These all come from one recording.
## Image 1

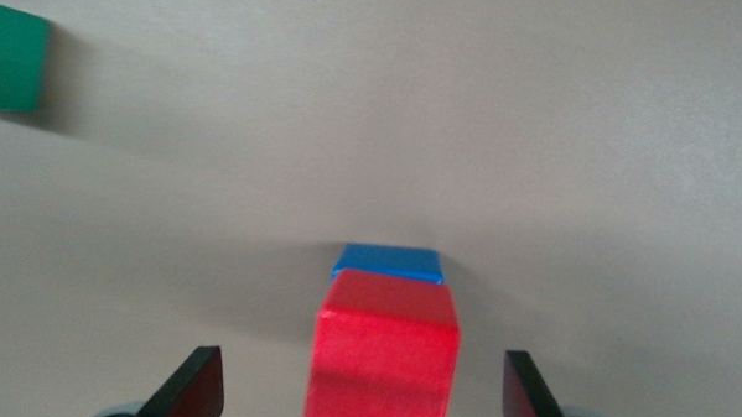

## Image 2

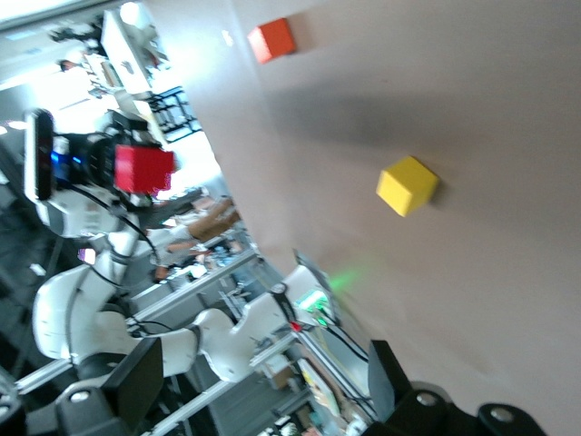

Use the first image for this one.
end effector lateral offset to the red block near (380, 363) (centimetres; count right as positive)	0.4
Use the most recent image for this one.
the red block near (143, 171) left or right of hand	left
